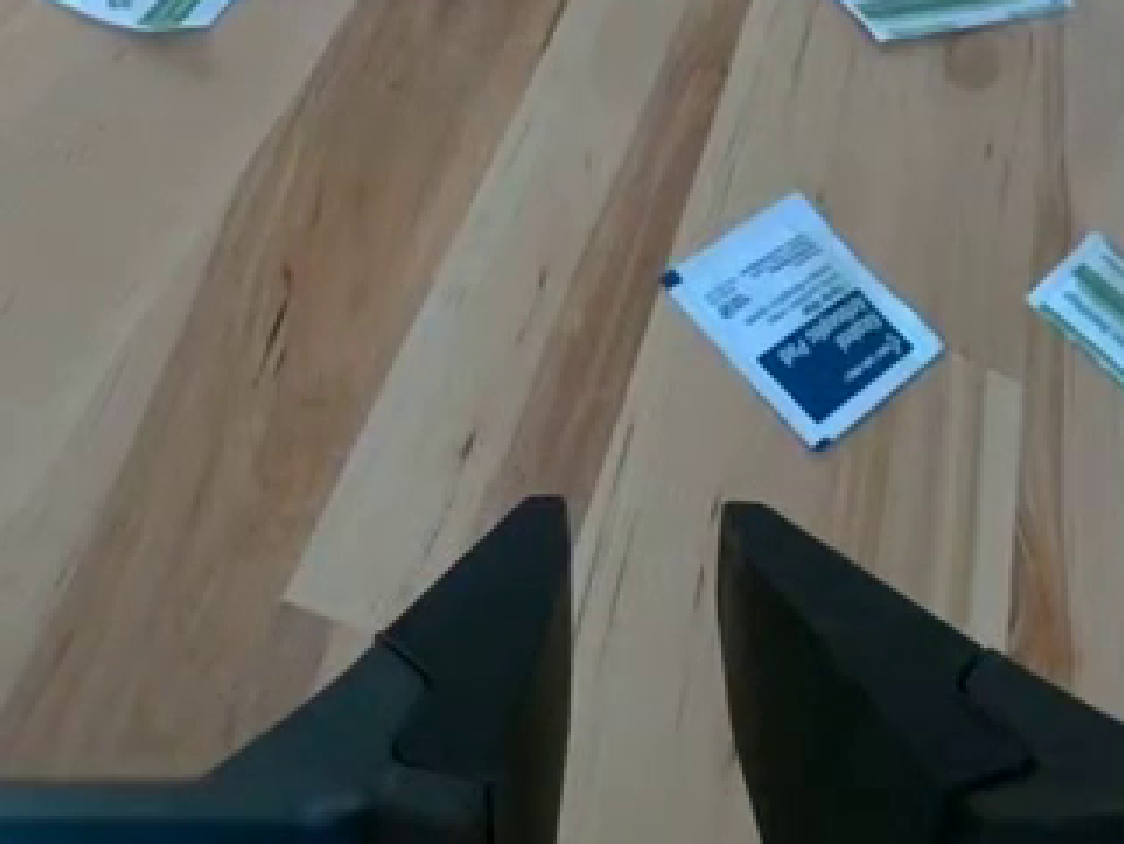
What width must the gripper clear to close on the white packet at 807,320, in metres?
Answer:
approximately 0.051 m
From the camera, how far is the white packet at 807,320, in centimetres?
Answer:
approximately 25.1 cm
